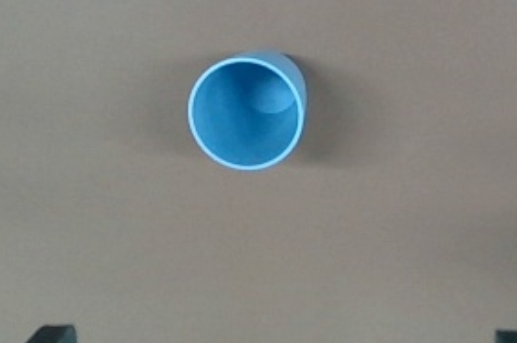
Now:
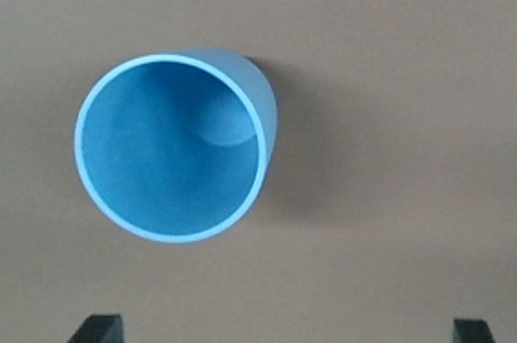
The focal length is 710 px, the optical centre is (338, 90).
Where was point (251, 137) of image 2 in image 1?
[288, 108]
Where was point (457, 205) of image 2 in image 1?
[427, 153]
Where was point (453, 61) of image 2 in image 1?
[424, 57]
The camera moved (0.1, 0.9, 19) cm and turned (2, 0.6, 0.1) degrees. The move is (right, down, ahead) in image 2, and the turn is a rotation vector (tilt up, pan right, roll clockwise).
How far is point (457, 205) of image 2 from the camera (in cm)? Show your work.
Match in image 1: (427, 153)
Lens distortion: small
With the camera's turn undone = (427, 153) rotated by (-2, -0.6, -0.1) degrees = (420, 178)
Disparity in x = 420 − 457 = -37 px
Pixels from centre = 420 − 338 = 82 px
Depth = (focal length × move right − pixels from centre × move ahead) / disparity = (710 × 0.1 − 82 × 19) / (-37) = (71 − 1558) / (-37) = -1487 / (-37) = 40.2 cm
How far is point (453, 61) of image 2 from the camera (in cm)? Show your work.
Match in image 1: (424, 57)
Lens distortion: small
With the camera's turn undone = (424, 57) rotated by (-2, -0.6, -0.1) degrees = (416, 82)
Disparity in x = 416 − 453 = -37 px
Pixels from centre = 416 − 338 = 78 px
Depth = (focal length × move right − pixels from centre × move ahead) / disparity = (710 × 0.1 − 78 × 19) / (-37) = (71 − 1482) / (-37) = -1411 / (-37) = 38.1 cm
